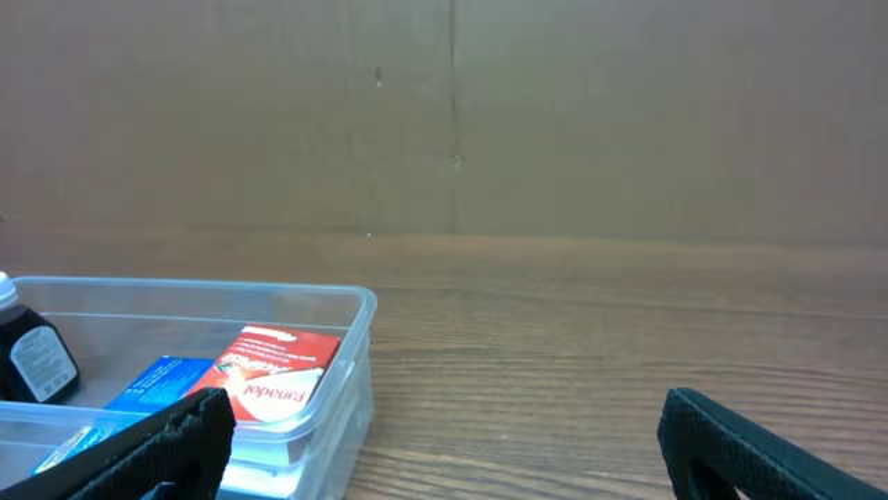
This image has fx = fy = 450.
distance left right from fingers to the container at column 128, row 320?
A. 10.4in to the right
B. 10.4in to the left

B. 10.4in to the left

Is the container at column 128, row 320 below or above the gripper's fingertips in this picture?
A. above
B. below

A. above

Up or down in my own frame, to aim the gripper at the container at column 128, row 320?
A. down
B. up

A. down

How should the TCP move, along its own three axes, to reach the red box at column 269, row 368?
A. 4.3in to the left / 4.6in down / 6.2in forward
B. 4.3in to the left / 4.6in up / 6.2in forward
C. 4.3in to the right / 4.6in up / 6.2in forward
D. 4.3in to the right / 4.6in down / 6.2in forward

A. 4.3in to the left / 4.6in down / 6.2in forward

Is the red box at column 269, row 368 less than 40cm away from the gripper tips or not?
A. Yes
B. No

A. Yes

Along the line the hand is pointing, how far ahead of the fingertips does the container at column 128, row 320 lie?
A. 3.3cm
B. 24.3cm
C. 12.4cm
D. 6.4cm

B. 24.3cm

